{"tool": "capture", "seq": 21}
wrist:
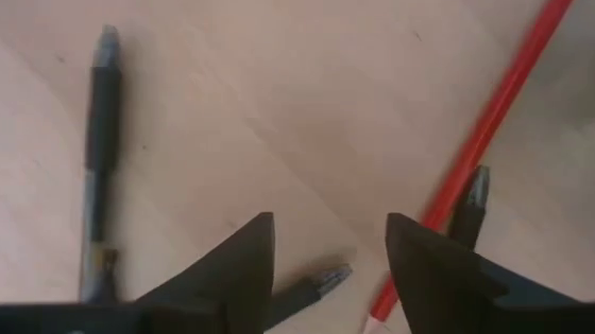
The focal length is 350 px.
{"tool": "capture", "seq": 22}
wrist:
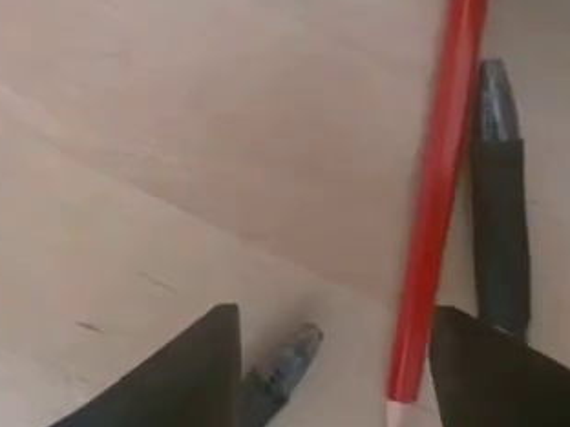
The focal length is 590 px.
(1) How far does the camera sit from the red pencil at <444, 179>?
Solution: 5.1 inches
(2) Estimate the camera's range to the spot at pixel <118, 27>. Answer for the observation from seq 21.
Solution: 5.5 inches
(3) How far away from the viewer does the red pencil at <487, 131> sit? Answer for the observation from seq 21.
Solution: 5.4 inches
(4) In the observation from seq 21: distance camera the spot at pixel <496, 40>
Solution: 5.3 inches
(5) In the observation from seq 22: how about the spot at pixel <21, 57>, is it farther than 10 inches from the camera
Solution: No
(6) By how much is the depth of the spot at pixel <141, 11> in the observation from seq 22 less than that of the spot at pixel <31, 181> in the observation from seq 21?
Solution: 0.9 inches
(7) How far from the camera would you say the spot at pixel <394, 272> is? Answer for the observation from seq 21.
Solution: 3.7 inches
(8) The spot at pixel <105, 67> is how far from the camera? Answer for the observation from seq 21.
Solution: 5.4 inches
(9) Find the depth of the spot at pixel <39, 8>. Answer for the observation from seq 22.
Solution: 5.0 inches
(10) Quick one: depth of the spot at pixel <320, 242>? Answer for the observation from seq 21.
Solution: 5.8 inches
